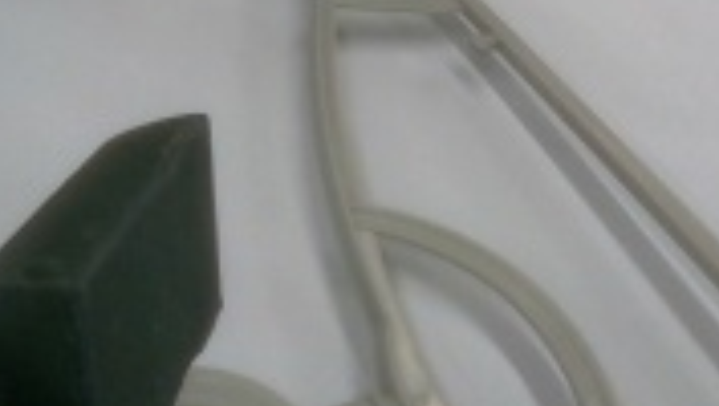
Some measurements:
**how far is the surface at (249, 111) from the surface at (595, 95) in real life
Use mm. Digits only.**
124

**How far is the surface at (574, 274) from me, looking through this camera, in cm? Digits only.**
25.5

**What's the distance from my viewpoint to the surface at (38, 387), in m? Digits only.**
0.071

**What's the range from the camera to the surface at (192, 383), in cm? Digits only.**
21.6

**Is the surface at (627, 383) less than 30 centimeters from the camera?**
yes

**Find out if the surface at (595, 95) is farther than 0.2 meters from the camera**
yes

